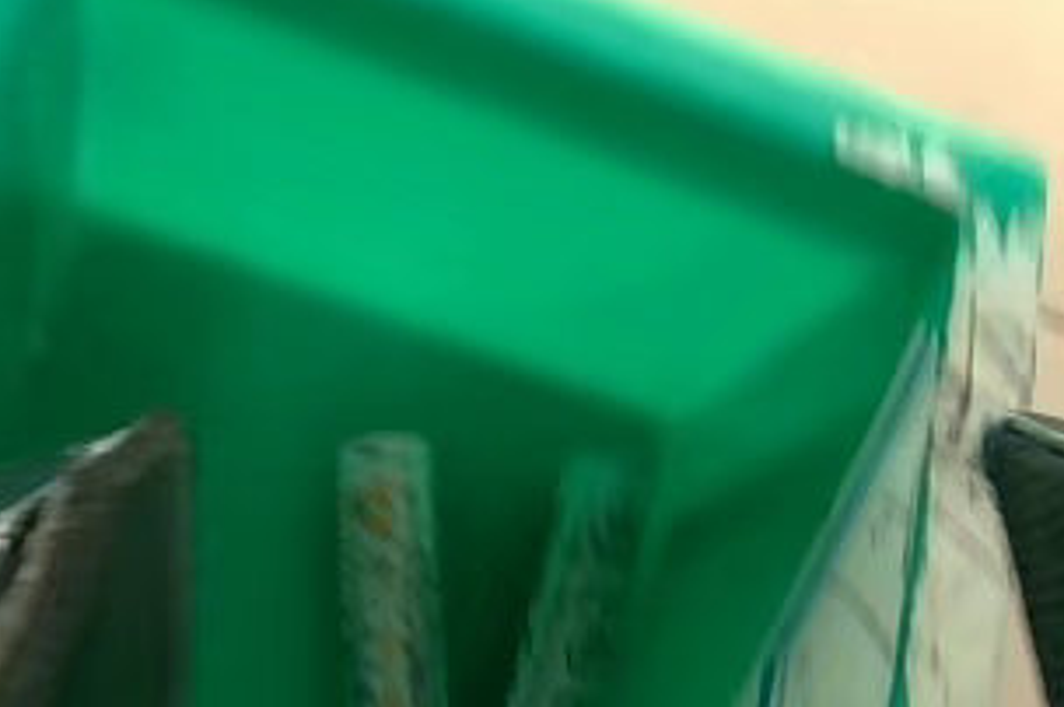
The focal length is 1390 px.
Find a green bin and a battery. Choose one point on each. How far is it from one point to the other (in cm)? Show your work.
Green bin: pixel (211, 250), depth ≈ 19.3 cm
Battery: pixel (390, 572), depth ≈ 18.6 cm
Gap across the image ≈ 5.0 cm
Depth gap = 19.3 - 18.6 = 0.7 cm
Total distance = √(gap across the image² + depth gap²) = √(5.0² + 0.7²) = 5.0 cm
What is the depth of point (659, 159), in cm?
14.9
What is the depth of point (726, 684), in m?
0.160
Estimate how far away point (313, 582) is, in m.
0.188
